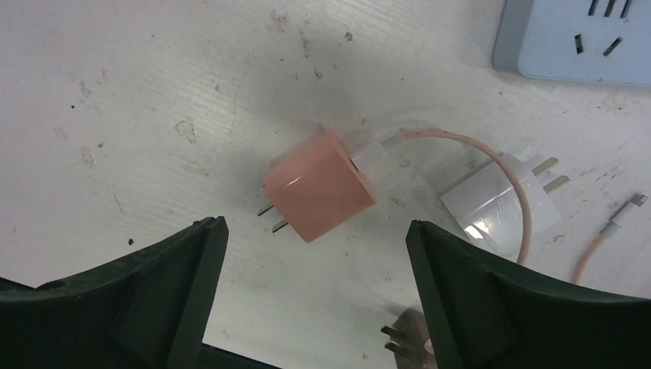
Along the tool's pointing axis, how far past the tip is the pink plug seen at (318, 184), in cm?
about 2.0 cm
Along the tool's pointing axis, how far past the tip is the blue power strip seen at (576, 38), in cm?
about 4.8 cm
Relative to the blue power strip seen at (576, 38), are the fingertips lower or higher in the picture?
lower
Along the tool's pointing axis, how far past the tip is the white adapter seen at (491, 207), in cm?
about 1.4 cm
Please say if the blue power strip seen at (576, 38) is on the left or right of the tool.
right
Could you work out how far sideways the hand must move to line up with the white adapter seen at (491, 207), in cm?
8.7 cm right
